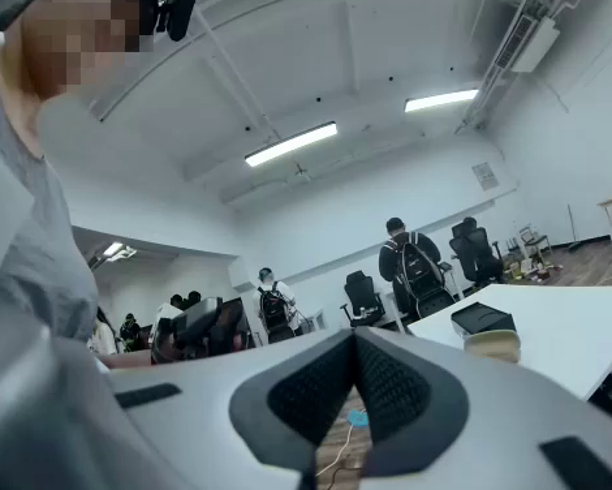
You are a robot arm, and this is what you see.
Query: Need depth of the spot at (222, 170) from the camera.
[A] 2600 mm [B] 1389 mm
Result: A
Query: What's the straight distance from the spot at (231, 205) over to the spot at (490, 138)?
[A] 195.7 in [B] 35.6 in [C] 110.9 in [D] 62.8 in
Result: A
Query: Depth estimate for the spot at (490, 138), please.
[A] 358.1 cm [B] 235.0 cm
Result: B
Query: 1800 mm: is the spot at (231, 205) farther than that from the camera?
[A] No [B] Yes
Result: B
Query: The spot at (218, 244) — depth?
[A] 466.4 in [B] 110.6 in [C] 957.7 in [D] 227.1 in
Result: B
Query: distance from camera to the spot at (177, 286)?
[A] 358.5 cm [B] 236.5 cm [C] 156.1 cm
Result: A
